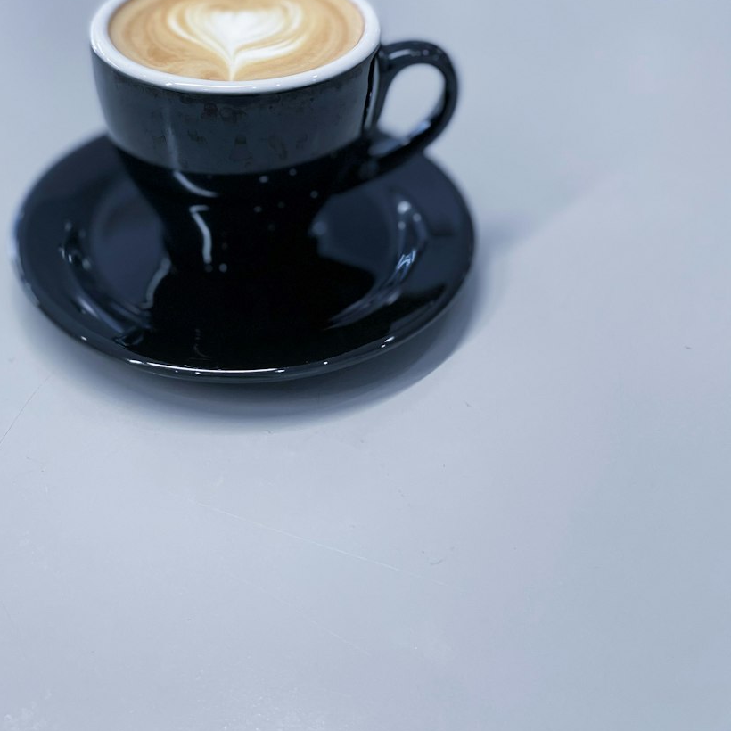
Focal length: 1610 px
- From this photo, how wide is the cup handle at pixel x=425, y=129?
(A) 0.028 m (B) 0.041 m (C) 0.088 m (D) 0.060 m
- (A) 0.028 m
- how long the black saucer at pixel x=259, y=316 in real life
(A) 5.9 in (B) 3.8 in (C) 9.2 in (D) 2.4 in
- (A) 5.9 in
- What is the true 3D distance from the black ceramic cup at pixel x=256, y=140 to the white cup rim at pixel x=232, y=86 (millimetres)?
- 20 mm
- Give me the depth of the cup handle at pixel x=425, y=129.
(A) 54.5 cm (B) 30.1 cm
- (A) 54.5 cm
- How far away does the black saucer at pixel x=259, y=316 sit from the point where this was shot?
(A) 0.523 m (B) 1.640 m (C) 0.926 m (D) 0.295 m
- (A) 0.523 m
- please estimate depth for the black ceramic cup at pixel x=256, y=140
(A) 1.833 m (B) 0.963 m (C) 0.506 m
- (C) 0.506 m
